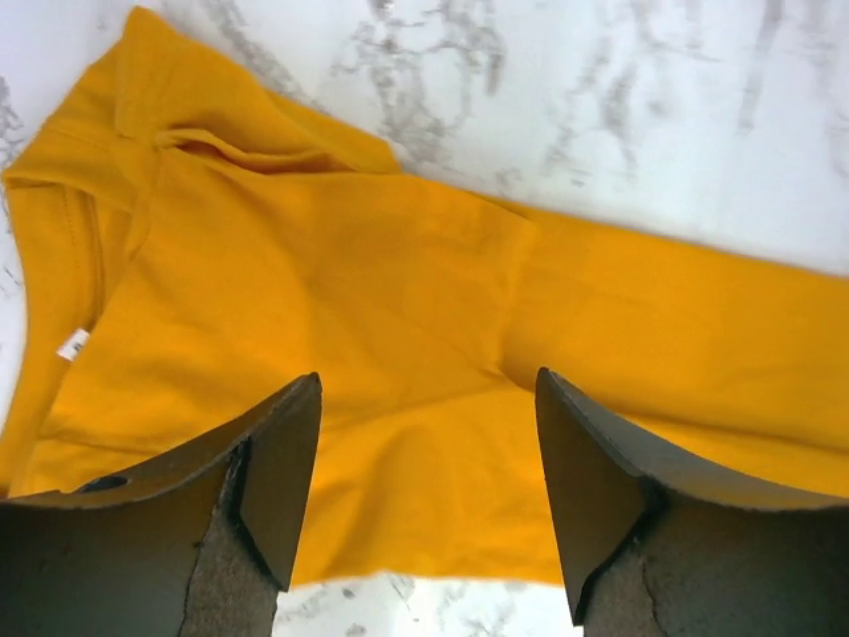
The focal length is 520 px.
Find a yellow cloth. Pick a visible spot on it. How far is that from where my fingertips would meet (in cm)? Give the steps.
Where the fingertips would meet: pixel (426, 385), depth ≈ 14.9 cm
Yellow cloth: pixel (240, 244), depth ≈ 22.5 cm
Ahead = object depth - fingertip depth = 22.5 - 14.9 = 7.6 cm
Right of the fingertips ≈ -8.1 cm
Down from the fingertips ≈ -5.1 cm
Total distance = √(ahead² + right² + down²) = √(7.6² + (-8.1)² + (-5.1)²) = 12.2 cm
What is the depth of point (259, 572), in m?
0.10
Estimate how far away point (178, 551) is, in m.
0.07
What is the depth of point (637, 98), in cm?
24.9
